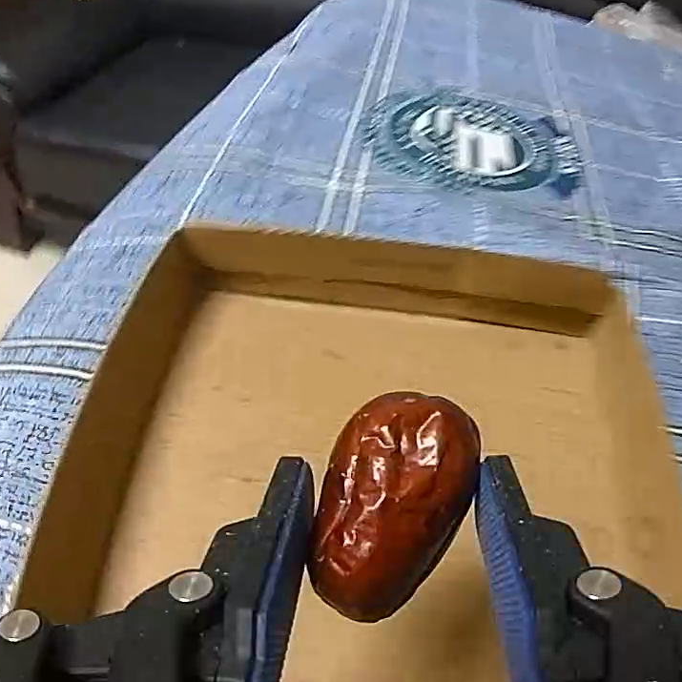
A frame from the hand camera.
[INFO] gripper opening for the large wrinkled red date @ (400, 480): 27 millimeters
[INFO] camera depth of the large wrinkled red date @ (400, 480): 106 millimeters
